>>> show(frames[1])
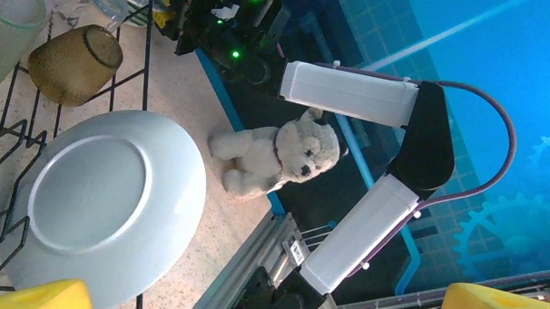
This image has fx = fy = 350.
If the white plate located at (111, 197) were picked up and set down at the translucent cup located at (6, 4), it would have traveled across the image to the left.
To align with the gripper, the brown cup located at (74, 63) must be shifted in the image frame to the right.
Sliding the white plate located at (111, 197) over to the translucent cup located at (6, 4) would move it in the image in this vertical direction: up.
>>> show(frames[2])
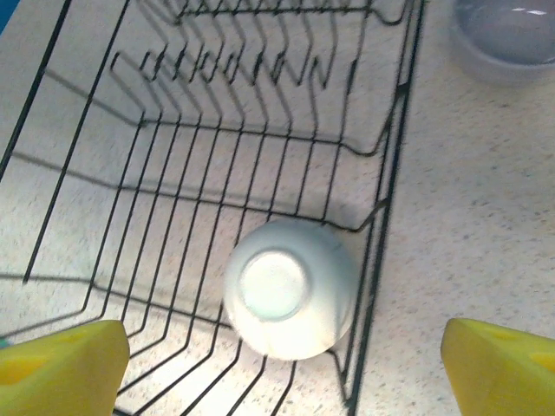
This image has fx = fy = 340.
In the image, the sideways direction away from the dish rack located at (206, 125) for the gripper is right.
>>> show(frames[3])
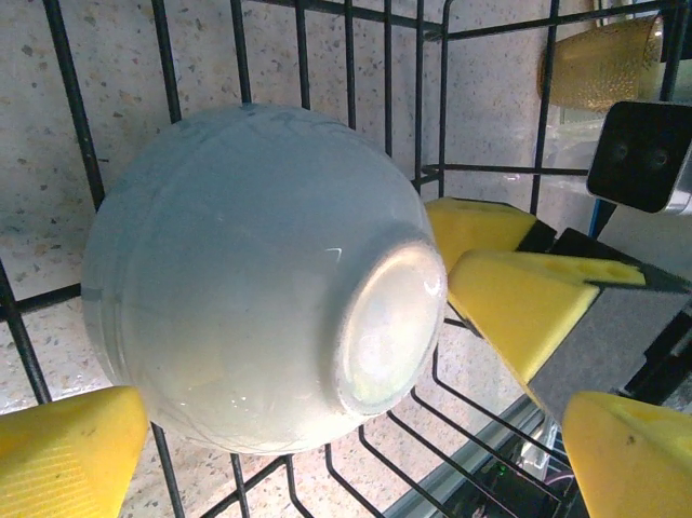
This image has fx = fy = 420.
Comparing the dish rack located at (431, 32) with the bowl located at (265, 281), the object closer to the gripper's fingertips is the bowl.
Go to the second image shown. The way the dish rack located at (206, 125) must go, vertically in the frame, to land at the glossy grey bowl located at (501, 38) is up.
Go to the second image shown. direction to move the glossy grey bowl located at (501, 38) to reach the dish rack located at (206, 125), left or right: left
